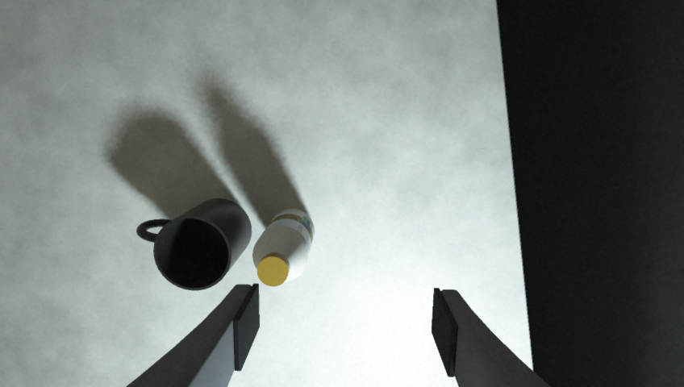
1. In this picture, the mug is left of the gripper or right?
left
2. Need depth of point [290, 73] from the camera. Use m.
0.512 m
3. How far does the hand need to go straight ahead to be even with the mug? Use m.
0.377 m
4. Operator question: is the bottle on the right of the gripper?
no
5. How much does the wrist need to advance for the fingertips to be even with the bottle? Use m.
0.257 m
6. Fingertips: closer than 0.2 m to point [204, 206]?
no
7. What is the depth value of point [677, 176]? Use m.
0.404 m
